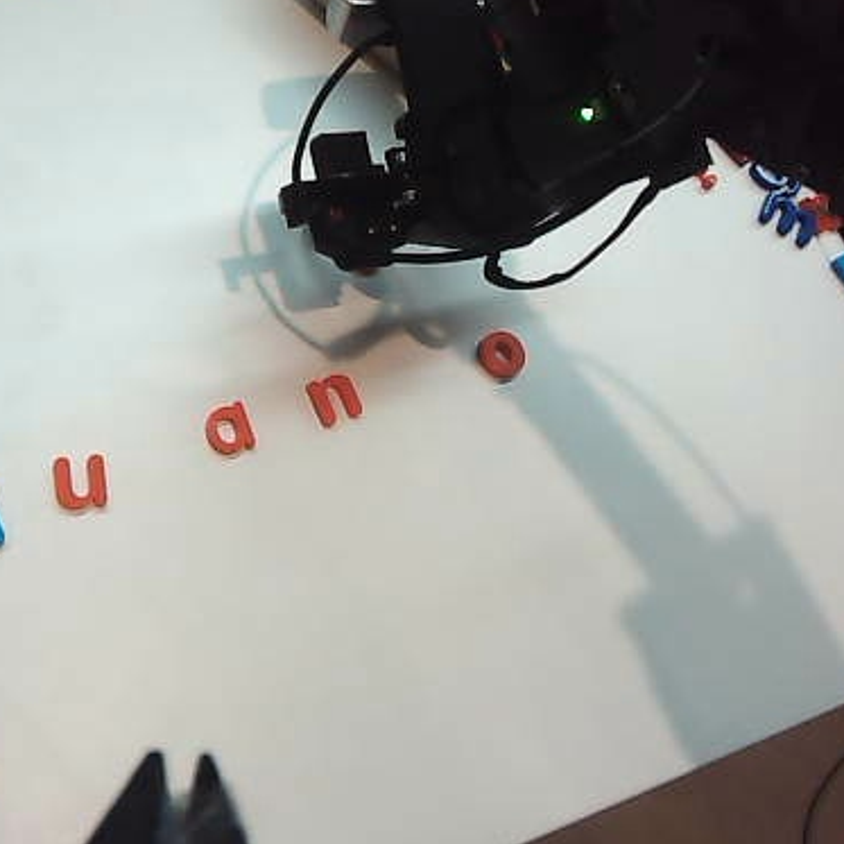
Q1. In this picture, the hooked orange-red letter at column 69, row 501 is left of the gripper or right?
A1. It's left for the hooked orange-red letter at column 69, row 501.

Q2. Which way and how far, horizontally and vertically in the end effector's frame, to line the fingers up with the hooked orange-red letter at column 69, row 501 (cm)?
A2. Move 8.5 cm left and 18.4 cm down.

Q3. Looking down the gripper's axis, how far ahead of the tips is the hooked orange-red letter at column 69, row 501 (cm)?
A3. About 30.2 cm.

